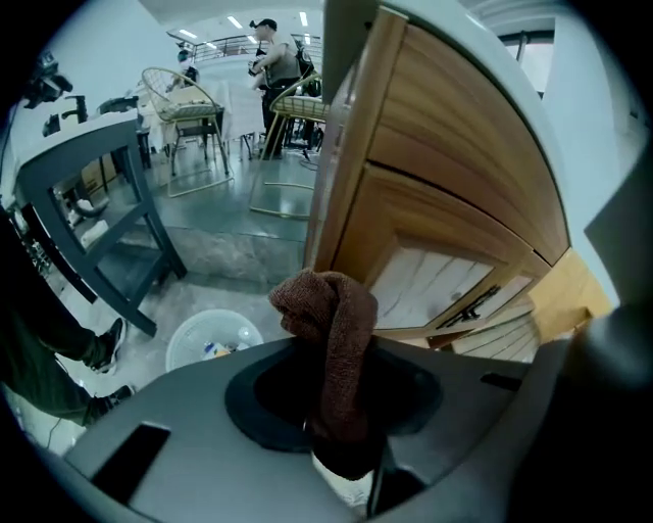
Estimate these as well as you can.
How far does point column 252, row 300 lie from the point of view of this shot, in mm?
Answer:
670
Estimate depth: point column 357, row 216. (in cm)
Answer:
8.9
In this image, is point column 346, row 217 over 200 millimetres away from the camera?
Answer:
no
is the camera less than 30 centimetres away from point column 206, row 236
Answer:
no
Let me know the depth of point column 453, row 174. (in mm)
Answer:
69
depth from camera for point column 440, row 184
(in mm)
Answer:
74
